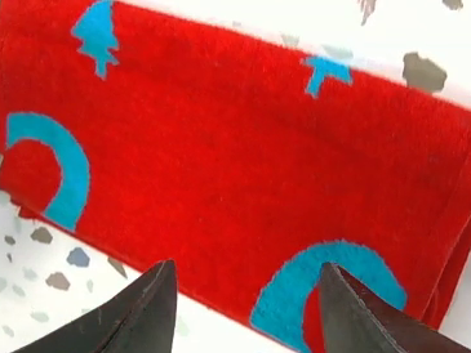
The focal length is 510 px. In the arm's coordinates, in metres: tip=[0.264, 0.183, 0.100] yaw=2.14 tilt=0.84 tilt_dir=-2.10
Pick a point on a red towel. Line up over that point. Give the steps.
Red towel: at (254, 161)
Where the gripper would land: (328, 232)
Gap right in the picture: about -0.034 m
Gap up in the picture: about 0.029 m
Picture right, in the arm's axes = (cos(yaw), sin(yaw)) = (cos(2.14), sin(2.14)) = (-0.539, 0.842)
Picture up, in the arm's axes = (-sin(yaw), cos(yaw)) = (-0.842, -0.539)
Move = gap right * picture right + gap up * picture up = -0.034 * (-0.539, 0.842) + 0.029 * (-0.842, -0.539) = (-0.006, -0.044) m
New position = tip + move = (0.264, 0.183) + (-0.006, -0.044) = (0.258, 0.139) m
Distance to move = sqrt((-0.006)^2 + (-0.044)^2) = 0.044 m
Lined up to begin with (within 0.02 m)? 0.044 >= 0.02, so no
